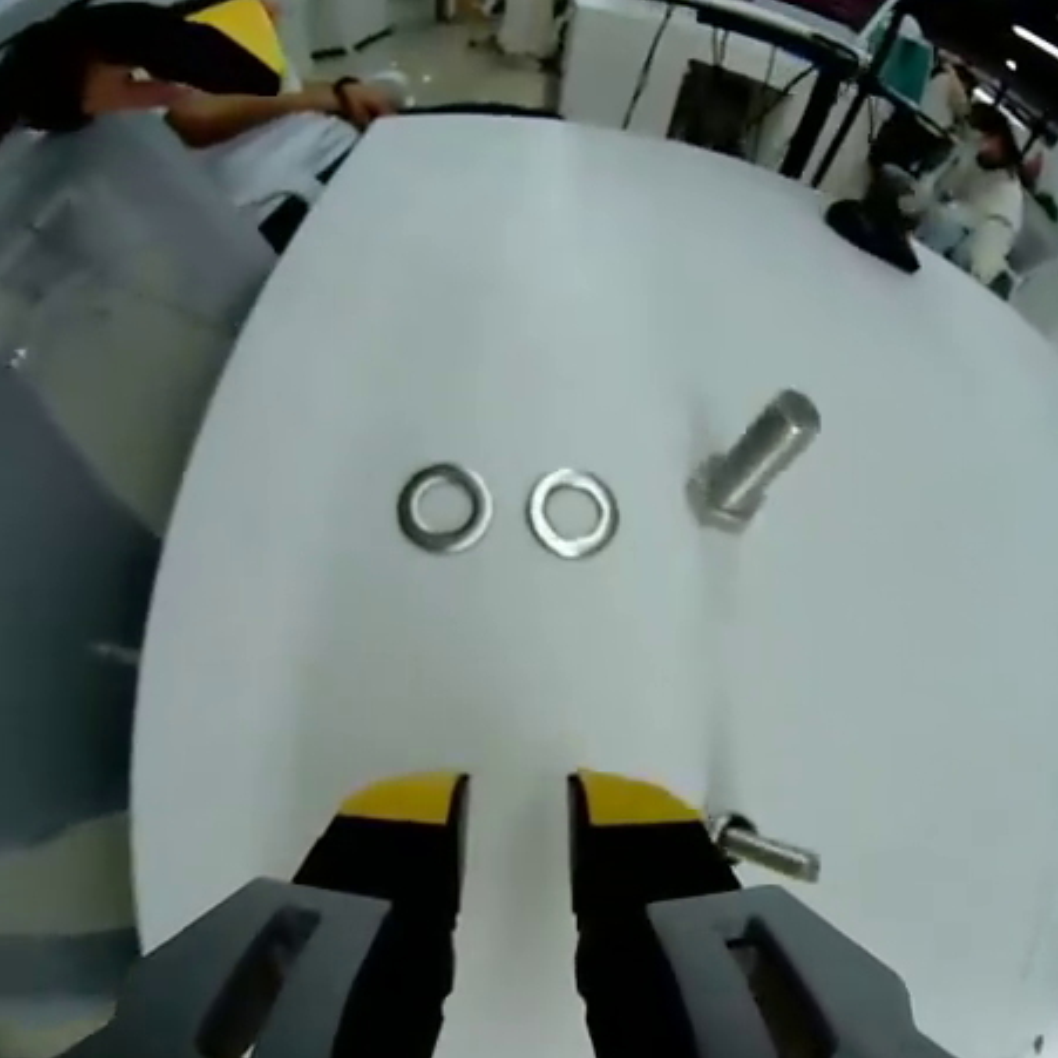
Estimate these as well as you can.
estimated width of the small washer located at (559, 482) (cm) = 3.5
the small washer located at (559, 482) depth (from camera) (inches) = 7.5
